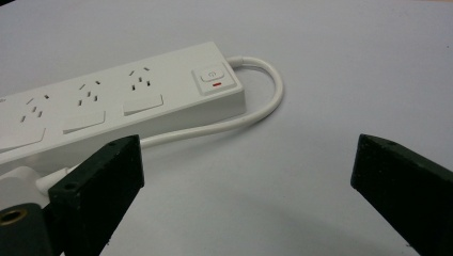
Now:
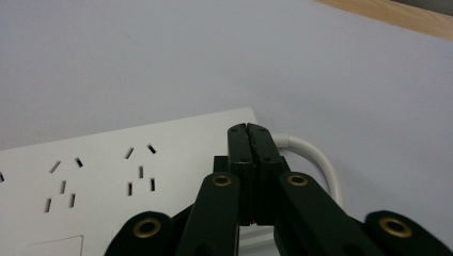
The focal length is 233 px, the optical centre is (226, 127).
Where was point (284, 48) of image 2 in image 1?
[239, 20]
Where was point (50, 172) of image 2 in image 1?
[79, 89]
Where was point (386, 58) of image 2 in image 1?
[314, 13]
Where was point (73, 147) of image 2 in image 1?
[92, 77]
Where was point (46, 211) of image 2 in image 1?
[79, 105]
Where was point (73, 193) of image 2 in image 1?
[95, 95]
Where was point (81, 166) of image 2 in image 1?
[99, 84]
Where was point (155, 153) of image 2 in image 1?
[149, 70]
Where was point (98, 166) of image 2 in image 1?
[111, 82]
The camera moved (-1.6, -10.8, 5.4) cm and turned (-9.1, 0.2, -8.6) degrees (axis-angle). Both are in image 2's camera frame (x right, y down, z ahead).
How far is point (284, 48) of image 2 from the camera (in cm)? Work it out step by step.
In image 1: (239, 20)
Lens distortion: small
With the camera's turn undone = (239, 20) rotated by (9.1, -0.2, 8.6) degrees = (260, -25)
Disparity in y = -25 - 48 = -73 px
Pixels from centre = -25 - 127 = -152 px
Depth = (focal length * move down - pixels from centre * move ahead) / disparity = (233 * (-10.8) - (-152) * 5.4) / (-73) = (-2516.4 - (-820.8)) / (-73) = -1695.6 / (-73) = 23.2 cm
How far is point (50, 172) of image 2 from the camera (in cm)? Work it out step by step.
In image 1: (79, 89)
Lens distortion: small
With the camera's turn undone = (79, 89) rotated by (9.1, -0.2, 8.6) degrees = (81, 26)
Disparity in y = 26 - 172 = -146 px
Pixels from centre = 26 - 127 = -101 px
Depth = (focal length * move down - pixels from centre * move ahead) / disparity = (233 * (-10.8) - (-101) * 5.4) / (-146) = (-2516.4 - (-545.4)) / (-146) = -1971 / (-146) = 13.5 cm
